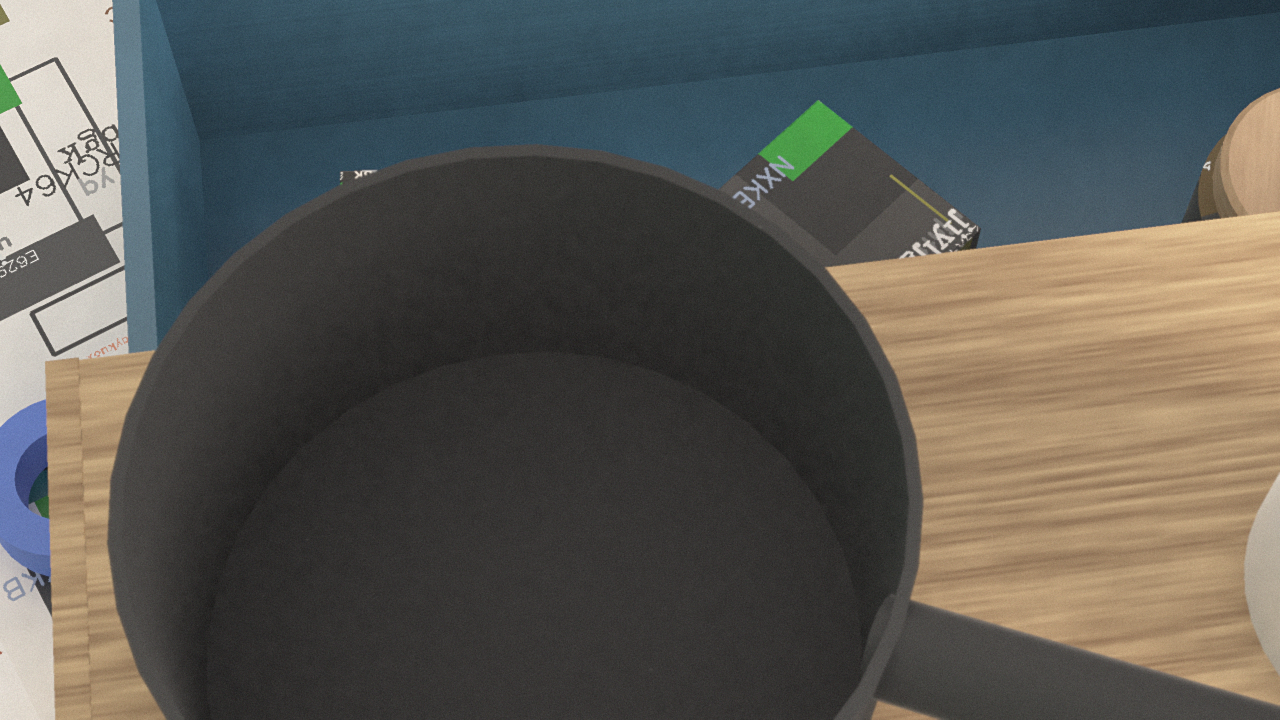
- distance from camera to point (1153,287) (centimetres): 62.9
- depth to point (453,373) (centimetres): 61.3
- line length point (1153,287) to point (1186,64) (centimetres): 24.1
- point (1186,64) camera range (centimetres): 84.7
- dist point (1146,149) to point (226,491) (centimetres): 39.0
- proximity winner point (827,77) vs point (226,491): point (226,491)
